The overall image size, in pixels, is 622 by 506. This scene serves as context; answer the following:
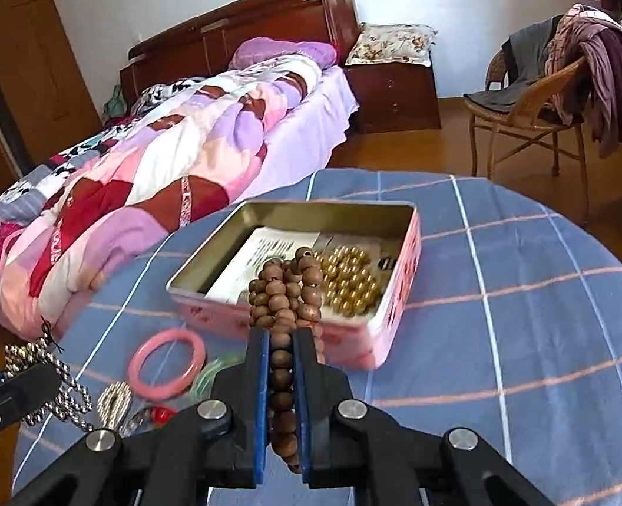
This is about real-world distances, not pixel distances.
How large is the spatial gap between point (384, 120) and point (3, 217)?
6.669ft

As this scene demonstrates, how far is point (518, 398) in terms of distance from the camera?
0.627 ft

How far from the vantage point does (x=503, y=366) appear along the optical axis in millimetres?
214

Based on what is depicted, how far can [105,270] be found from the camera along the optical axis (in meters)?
0.633

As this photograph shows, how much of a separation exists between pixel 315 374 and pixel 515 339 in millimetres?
200

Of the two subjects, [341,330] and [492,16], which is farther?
[492,16]

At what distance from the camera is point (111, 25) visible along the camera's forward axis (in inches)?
94.13

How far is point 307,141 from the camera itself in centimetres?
137.1

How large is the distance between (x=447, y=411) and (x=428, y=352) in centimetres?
5.0

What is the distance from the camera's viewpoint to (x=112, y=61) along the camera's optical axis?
2615 millimetres

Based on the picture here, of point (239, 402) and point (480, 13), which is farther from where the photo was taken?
point (480, 13)

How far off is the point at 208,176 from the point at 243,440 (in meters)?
0.796

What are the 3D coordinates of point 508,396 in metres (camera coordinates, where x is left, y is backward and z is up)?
(-0.129, -0.196, -0.091)

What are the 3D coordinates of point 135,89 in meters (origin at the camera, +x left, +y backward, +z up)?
(1.422, -2.516, 1.349)

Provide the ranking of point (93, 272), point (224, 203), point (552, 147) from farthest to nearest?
1. point (552, 147)
2. point (224, 203)
3. point (93, 272)

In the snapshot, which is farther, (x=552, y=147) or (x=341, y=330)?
(x=552, y=147)

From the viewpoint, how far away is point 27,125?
7.450ft

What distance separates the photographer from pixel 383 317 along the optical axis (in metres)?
0.235

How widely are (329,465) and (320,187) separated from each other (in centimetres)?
41.5

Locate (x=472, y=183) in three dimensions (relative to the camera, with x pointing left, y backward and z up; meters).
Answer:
(-0.184, -0.378, 0.077)

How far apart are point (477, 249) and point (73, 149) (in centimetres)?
216.5

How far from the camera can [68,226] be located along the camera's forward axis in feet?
2.601

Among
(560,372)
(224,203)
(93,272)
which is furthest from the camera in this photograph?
(224,203)
